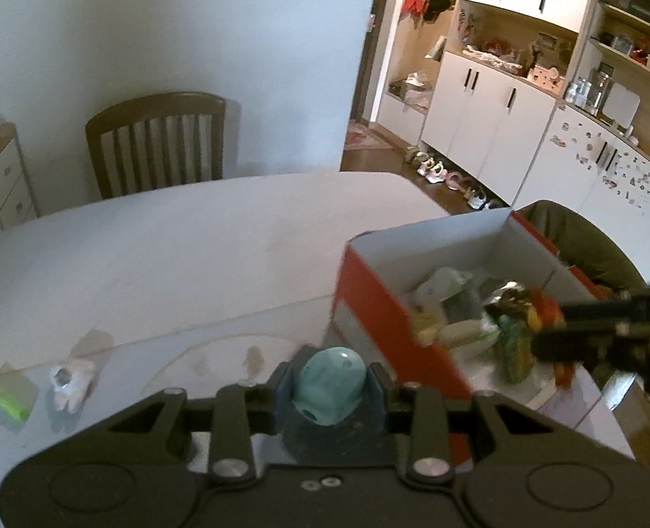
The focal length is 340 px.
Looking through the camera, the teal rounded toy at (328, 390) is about 13.4 cm away.
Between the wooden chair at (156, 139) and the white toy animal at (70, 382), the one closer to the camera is the white toy animal.
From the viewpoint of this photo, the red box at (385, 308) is 27.4 cm away.
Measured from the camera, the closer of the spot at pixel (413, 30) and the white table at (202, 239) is the white table at (202, 239).
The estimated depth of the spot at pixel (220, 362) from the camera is 31.4 cm.
